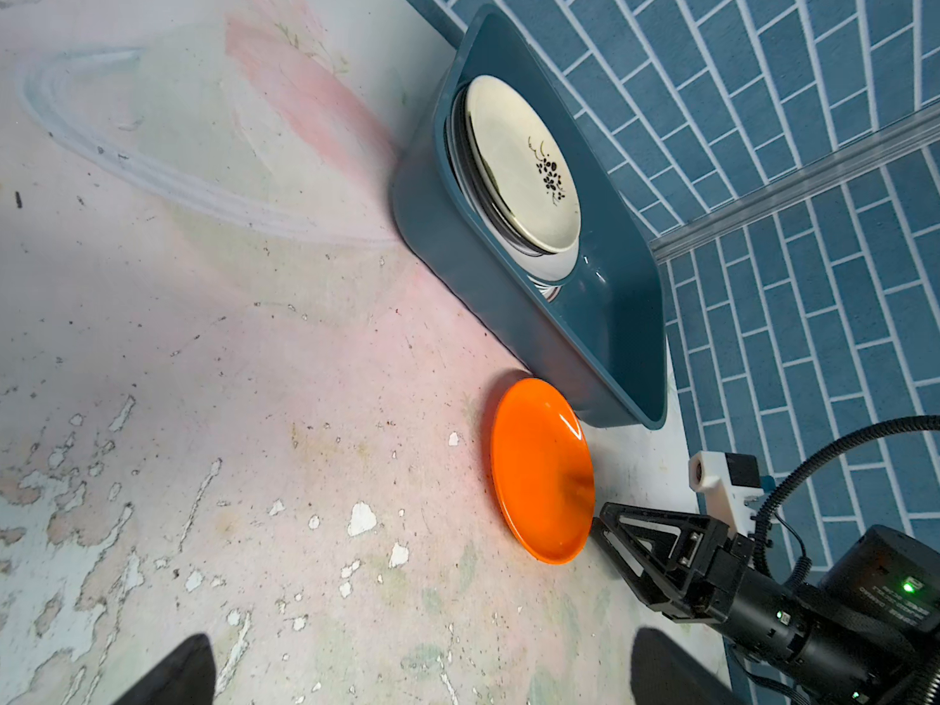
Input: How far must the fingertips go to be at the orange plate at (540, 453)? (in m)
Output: about 0.319 m
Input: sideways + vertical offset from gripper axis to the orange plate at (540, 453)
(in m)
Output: 0.114 m to the right, 0.127 m down
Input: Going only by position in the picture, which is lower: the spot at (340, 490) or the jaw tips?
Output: the jaw tips
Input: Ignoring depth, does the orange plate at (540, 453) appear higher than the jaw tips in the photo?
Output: yes
